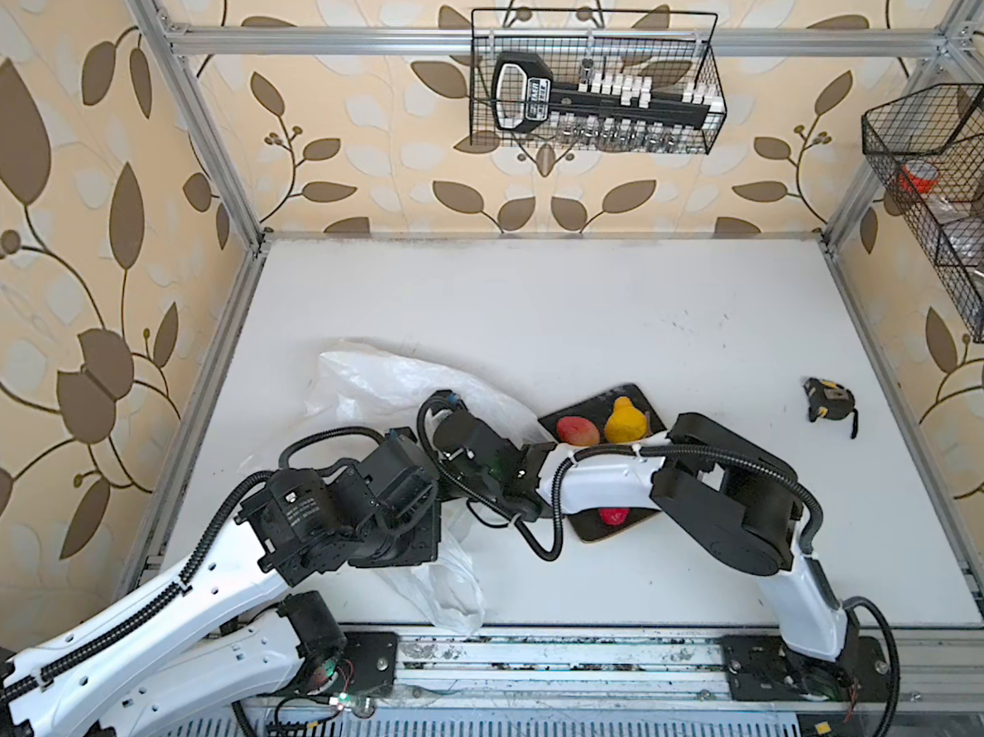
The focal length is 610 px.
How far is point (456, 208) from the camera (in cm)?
121.9
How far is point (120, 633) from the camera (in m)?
0.431
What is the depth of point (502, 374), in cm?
106.6
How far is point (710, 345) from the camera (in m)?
1.070
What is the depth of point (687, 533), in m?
0.529
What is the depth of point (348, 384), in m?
0.890
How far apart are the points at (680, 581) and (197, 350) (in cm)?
86.5
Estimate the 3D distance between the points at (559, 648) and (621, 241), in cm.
73.9
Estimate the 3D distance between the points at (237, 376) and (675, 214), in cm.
88.1
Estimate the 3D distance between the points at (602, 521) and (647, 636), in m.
0.148
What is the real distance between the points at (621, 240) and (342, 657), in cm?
86.2
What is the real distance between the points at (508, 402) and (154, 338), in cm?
56.3
